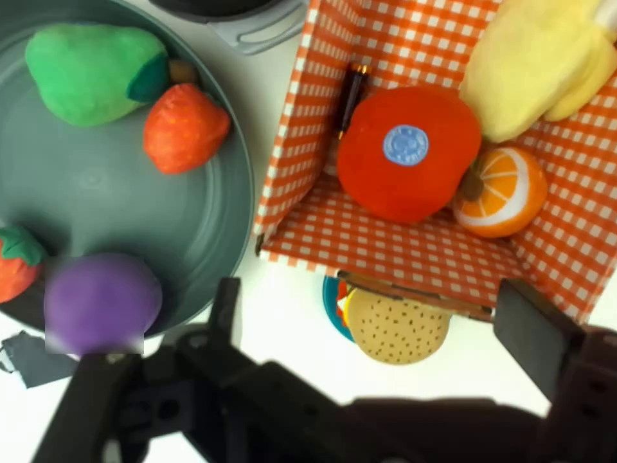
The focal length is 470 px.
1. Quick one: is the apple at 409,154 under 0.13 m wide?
Yes
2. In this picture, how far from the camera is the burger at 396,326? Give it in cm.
Approx. 30 cm
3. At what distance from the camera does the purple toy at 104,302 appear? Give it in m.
Approx. 0.32 m
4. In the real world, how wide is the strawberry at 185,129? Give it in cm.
Approx. 5 cm
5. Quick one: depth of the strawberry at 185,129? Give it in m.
Approx. 0.28 m
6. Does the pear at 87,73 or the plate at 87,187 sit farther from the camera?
The plate
